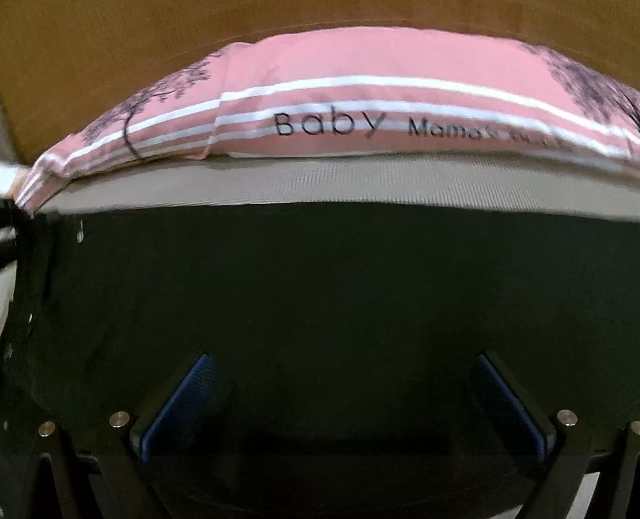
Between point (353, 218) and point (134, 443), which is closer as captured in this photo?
point (134, 443)

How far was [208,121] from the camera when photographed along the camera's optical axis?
0.25 m

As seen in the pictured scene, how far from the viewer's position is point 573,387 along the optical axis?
4.62 inches

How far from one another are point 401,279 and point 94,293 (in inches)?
9.69

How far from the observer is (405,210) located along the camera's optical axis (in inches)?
8.53

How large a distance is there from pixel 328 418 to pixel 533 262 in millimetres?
165

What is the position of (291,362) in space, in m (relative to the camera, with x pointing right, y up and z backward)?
(-0.016, -0.056, -0.160)

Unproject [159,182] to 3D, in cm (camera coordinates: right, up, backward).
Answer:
(-18.1, 8.6, -30.1)

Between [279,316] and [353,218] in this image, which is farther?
[353,218]

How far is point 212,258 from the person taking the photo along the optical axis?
0.22 meters

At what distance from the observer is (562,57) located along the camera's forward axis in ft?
0.65

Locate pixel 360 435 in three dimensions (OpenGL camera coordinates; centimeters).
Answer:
(1.9, -8.6, -13.1)

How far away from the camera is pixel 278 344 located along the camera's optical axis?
168 mm

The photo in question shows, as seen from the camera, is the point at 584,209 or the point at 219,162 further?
the point at 219,162

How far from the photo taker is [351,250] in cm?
20.2

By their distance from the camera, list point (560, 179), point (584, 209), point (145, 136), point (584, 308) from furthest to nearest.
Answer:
point (145, 136) → point (560, 179) → point (584, 209) → point (584, 308)

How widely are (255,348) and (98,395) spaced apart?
0.13 metres

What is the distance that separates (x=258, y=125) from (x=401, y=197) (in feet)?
0.46

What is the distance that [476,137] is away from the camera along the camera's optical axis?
0.22m

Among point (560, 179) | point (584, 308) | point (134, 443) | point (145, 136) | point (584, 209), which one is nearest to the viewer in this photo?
point (134, 443)

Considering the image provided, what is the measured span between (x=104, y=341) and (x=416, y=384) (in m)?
0.22

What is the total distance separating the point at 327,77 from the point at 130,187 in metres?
0.26

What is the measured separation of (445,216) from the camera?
0.21 metres
